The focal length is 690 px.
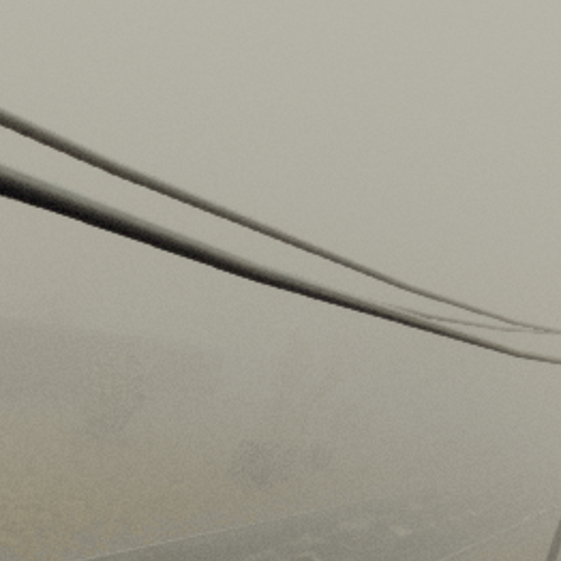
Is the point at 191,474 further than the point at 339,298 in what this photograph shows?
Yes

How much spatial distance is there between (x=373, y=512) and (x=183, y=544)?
627 inches

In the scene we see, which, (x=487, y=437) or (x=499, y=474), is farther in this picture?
(x=487, y=437)

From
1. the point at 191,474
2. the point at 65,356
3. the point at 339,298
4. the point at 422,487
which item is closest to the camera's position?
the point at 339,298

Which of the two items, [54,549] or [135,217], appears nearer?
[135,217]

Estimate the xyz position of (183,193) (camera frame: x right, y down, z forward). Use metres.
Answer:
(-0.57, -0.48, 4.05)

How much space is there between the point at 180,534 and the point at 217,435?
21770 mm

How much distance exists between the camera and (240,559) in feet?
88.8

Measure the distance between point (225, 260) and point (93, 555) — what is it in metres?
25.2

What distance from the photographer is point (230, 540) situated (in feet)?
95.6

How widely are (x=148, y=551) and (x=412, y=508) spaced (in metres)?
22.5

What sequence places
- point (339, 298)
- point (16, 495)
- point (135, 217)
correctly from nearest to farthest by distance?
1. point (135, 217)
2. point (339, 298)
3. point (16, 495)

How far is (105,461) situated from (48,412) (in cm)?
969
